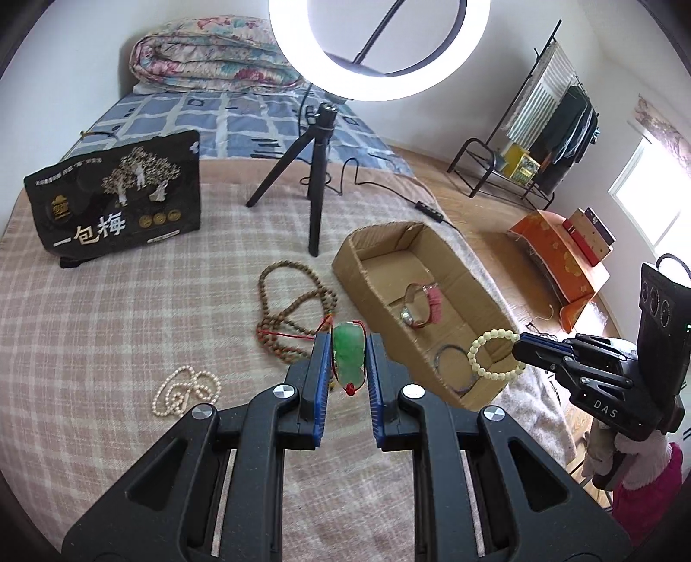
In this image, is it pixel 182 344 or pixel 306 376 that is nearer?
pixel 306 376

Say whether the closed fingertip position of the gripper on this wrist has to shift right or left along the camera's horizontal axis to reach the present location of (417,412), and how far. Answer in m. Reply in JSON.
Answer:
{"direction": "right", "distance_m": 0.022}

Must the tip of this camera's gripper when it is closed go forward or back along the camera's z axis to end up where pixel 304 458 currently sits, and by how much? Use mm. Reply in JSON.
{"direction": "forward", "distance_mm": 70}

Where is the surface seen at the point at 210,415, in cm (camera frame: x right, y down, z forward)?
(-4.0, 4.2, 6.3)

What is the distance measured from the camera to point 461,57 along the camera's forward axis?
232 millimetres

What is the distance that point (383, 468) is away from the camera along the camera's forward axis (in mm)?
215

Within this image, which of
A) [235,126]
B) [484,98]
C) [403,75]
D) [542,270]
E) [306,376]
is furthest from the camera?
[484,98]

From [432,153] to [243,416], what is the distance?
229.9 cm

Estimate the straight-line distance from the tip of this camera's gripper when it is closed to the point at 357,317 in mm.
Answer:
198

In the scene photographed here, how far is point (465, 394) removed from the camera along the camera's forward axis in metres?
0.30

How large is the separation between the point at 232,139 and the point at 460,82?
1.80 metres

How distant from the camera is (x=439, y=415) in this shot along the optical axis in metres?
0.07

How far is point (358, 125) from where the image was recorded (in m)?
0.91

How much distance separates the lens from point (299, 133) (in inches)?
25.78

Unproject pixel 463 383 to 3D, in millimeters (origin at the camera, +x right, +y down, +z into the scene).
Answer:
(154, 146, 306)

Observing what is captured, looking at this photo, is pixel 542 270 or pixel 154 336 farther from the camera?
pixel 542 270

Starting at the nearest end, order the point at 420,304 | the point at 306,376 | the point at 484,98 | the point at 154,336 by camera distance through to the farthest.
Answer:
the point at 306,376 → the point at 154,336 → the point at 420,304 → the point at 484,98

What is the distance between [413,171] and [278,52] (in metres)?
1.17

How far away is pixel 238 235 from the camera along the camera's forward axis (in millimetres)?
343

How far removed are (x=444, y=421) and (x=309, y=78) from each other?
0.29m

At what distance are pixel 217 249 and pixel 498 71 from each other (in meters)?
2.33

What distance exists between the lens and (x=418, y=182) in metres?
0.68

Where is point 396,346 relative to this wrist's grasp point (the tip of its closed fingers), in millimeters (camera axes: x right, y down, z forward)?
(55, 46, 151)

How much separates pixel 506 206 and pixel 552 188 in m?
0.59

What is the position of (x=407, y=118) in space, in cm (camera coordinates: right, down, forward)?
(44.0, -111.0, 165.9)

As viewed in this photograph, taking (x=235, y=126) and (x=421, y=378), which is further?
(x=235, y=126)

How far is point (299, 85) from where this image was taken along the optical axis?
34.66 inches
